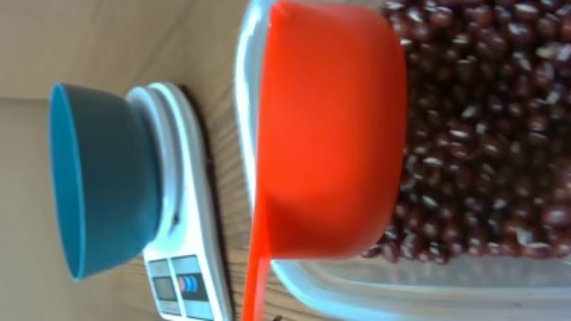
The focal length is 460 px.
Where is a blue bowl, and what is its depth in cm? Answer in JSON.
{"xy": [105, 167], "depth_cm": 32.2}
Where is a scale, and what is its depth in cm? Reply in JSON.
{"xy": [184, 255], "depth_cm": 38.4}
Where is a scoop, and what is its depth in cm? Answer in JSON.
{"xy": [332, 90], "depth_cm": 9.1}
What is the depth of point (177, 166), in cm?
36.0
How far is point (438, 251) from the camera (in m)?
0.145
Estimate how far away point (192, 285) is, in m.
0.381
